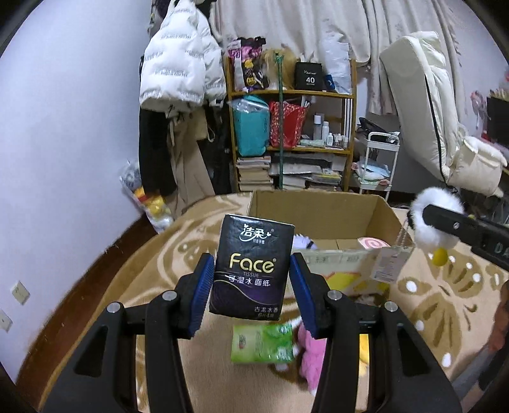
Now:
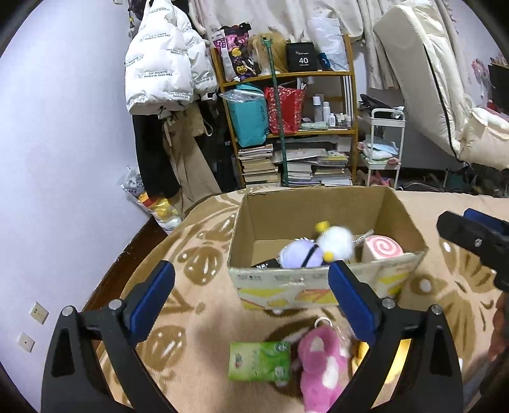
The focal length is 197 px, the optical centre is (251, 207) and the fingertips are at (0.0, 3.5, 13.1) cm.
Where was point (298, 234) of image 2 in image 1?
[297, 231]
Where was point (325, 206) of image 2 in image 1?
[324, 207]
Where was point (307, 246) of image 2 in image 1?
[305, 242]
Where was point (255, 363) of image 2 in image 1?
[258, 344]
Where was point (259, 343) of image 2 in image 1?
[262, 325]
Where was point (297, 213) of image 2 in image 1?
[299, 211]
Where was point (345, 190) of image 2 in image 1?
[342, 195]
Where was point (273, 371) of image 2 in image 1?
[276, 352]
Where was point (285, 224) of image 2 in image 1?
[287, 221]
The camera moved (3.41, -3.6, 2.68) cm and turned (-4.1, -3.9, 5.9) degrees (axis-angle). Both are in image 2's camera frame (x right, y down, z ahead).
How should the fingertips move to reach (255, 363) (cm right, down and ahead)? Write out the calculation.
In image 1: (258, 344)
Lens distortion: too large to triangulate
Estimated depth ≈ 17.6 cm
Right of the camera ≈ 0.4 cm
Down from the camera ≈ 18.3 cm
Offset = (right, down, depth) - fingertips = (0.4, 18.3, 17.6) - (0.0, 3.5, 13.1) = (0.4, 14.8, 4.5) cm
Would the fingertips close on that exact spot? no
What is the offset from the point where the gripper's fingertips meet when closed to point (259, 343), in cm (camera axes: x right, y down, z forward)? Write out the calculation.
In image 1: (262, 325)
Lens distortion: too large to triangulate
Estimated depth ≈ 19.7 cm
Right of the camera ≈ 0.9 cm
Down from the camera ≈ 16.6 cm
Offset = (right, down, depth) - fingertips = (0.9, 16.6, 19.7) - (0.0, 3.5, 13.1) = (0.9, 13.1, 6.6) cm
Would the fingertips close on that exact spot? no
